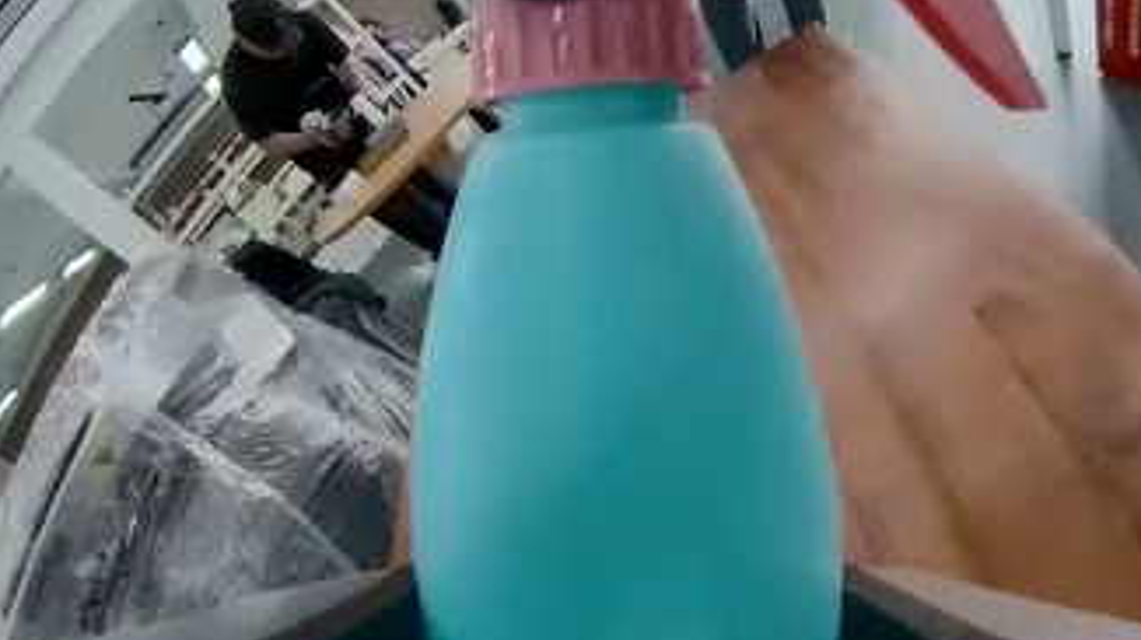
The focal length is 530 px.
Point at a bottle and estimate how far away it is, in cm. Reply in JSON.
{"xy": [628, 543], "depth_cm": 5.8}
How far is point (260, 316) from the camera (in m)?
0.59
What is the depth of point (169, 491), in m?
0.39
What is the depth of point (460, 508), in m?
0.06
